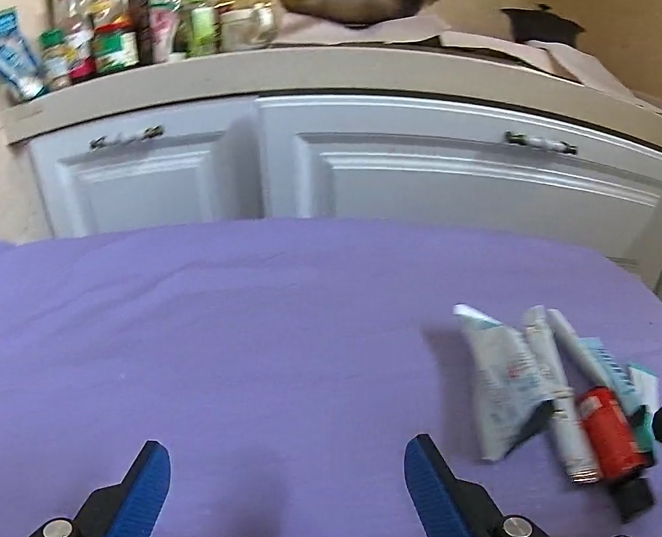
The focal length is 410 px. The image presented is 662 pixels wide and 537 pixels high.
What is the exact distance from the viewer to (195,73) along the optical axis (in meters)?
0.501

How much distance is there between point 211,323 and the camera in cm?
25.4

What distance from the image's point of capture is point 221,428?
0.592ft

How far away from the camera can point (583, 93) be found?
516 mm

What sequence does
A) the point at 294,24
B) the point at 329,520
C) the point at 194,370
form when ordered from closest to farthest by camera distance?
the point at 329,520 < the point at 194,370 < the point at 294,24

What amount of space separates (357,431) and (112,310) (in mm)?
196

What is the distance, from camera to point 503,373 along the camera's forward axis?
0.182 m

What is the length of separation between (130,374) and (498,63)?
23.35 inches

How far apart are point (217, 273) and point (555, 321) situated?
248 millimetres

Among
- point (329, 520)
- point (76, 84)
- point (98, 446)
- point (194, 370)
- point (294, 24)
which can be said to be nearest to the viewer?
point (329, 520)

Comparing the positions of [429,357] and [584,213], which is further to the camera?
[584,213]

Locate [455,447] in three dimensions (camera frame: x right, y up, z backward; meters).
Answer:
(0.061, -0.081, -0.173)

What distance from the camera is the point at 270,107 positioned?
19.59 inches

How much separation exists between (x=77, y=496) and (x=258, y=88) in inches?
20.46

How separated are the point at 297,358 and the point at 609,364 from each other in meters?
0.194

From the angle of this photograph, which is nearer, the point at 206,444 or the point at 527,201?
the point at 206,444

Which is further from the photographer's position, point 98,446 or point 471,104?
point 471,104

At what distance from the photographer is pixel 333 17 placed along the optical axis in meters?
0.677

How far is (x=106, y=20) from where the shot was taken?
0.575 metres

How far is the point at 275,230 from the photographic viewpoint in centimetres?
36.4

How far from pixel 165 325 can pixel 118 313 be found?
0.043 m

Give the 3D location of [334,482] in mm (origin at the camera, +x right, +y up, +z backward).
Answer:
(3, -90, -156)

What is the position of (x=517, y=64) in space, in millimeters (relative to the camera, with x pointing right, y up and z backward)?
(307, 344, -560)
